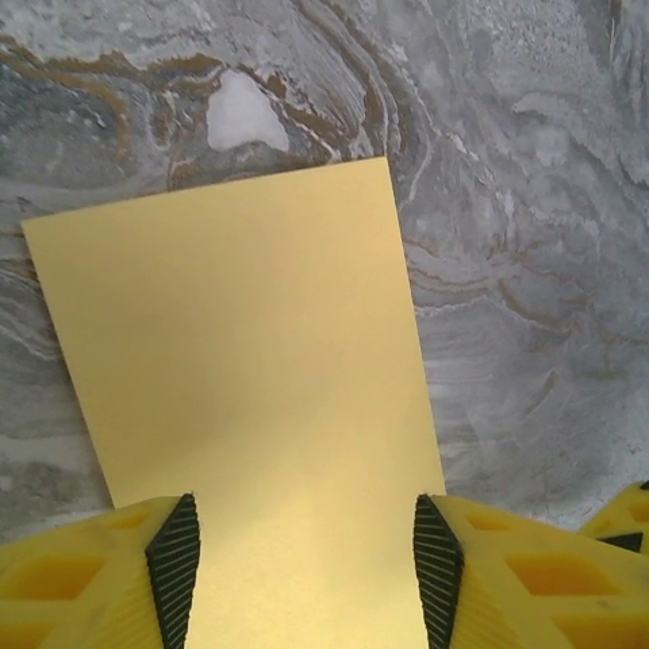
Input: Left or right of the claw is the yellow paper at pixel 233,318?
A: right
B: left
Output: B
Input: Give the depth of the yellow paper at pixel 233,318 relative to the camera.
A: 120 mm
B: 196 mm
Output: A
Input: Going by the picture from the wrist, should the gripper shift up or shift down to point at the yellow paper at pixel 233,318?
A: up
B: down
Output: A
